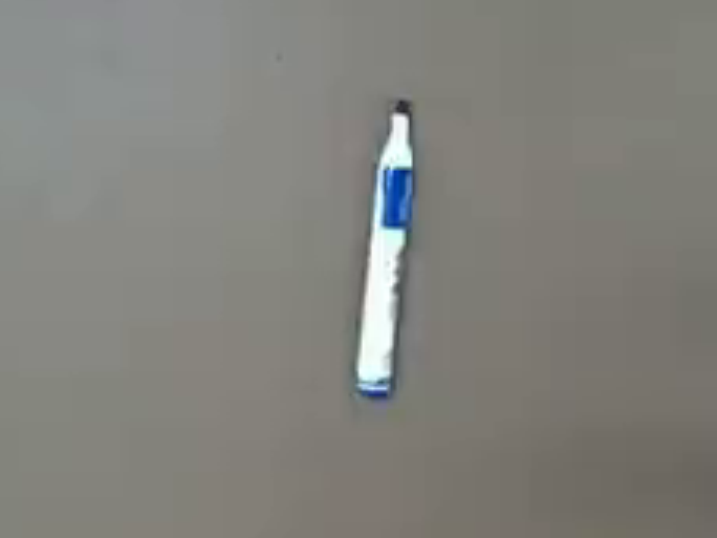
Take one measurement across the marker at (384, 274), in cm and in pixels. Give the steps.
Physical size ≈ 13.6 cm
Opposite edges: (372, 398), (401, 103)
Apparent size = sqrt((401 - 372)^2 + (398 - 103)^2) = 296 px
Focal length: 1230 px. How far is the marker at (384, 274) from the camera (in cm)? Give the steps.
Distance from the camera = focal length * physical size / apparent size = 1230 * 13.6 / 296 = 56.5 cm
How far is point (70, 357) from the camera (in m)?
0.58
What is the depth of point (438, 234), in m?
0.57
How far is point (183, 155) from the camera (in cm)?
56.9
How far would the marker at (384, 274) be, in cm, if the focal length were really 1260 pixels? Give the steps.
Distance from the camera = focal length * physical size / apparent size = 1260 * 13.6 / 296 = 57.9 cm
